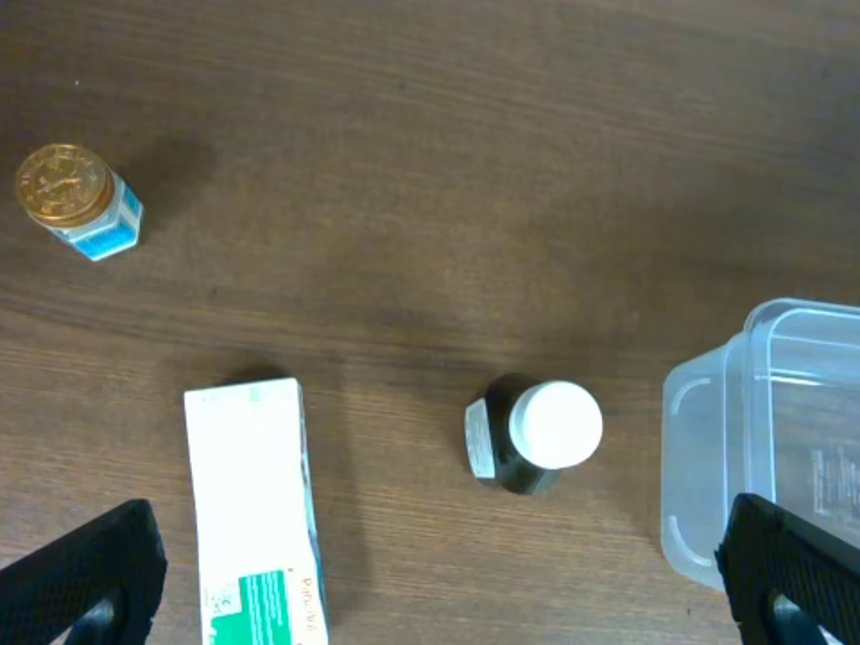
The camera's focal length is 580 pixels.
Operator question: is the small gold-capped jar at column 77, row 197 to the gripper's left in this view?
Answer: Yes.
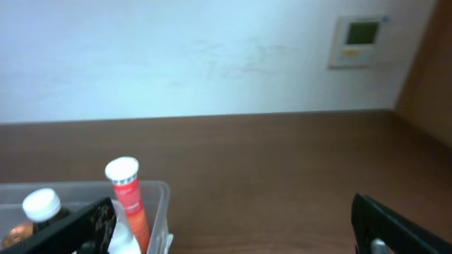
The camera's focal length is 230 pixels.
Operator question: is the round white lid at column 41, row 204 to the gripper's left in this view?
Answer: Yes.
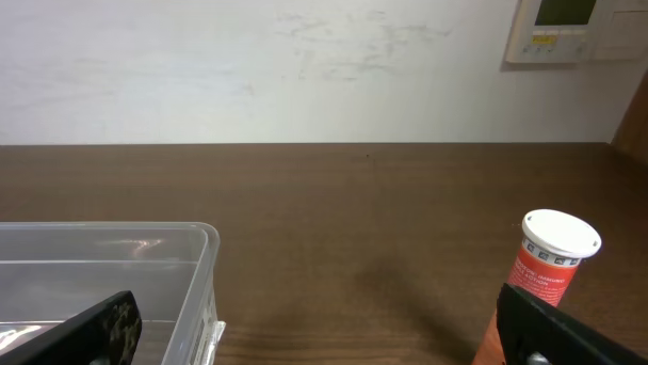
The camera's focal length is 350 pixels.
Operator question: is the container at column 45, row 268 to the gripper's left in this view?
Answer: Yes.
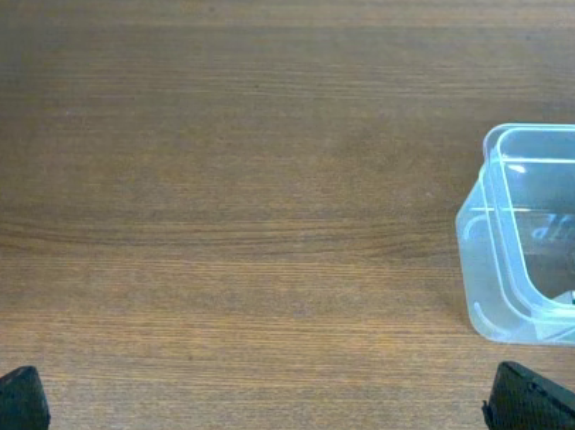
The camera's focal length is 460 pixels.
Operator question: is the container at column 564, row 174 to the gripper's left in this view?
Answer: No.
